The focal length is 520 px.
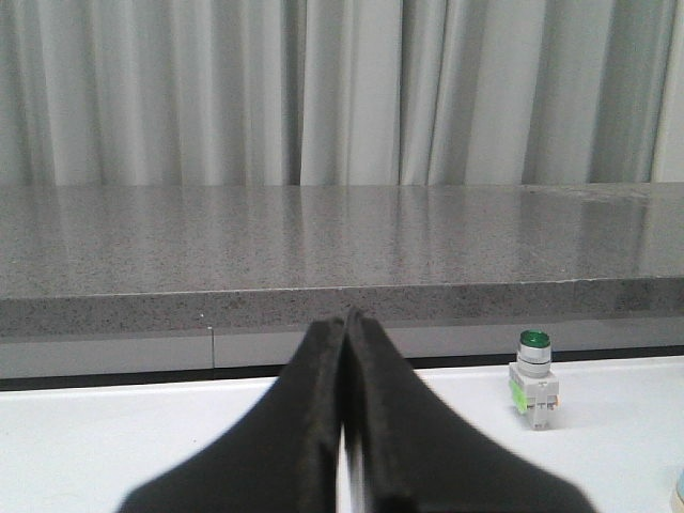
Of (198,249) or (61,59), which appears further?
(61,59)

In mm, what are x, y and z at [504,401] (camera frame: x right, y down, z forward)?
(154, 160, 501)

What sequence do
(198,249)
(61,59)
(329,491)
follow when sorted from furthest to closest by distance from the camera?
(61,59)
(198,249)
(329,491)

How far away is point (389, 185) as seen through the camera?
115.5 cm

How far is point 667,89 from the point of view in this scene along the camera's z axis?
118.2 cm

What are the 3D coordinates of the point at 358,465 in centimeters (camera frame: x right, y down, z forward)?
(0.3, 3.9, 8.9)

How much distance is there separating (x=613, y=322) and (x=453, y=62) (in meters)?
0.699

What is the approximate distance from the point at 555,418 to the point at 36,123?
109.2 cm

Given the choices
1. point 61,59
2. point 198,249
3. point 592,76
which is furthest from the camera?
point 592,76

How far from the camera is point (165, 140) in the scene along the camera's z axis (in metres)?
1.116

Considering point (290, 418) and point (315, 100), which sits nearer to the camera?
point (290, 418)

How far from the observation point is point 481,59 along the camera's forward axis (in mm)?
1154

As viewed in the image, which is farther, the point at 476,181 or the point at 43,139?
the point at 476,181

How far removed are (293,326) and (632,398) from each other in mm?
334

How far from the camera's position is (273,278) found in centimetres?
54.8

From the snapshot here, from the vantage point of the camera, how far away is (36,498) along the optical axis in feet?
1.231

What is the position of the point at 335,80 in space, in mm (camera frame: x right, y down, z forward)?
(-17, -323, 1115)

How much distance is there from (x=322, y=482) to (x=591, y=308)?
0.562m

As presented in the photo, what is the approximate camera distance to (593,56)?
3.789 feet

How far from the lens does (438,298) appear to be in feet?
1.759

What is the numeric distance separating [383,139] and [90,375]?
772mm

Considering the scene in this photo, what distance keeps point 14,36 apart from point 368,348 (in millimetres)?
1211

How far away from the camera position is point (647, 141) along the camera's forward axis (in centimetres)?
122.2
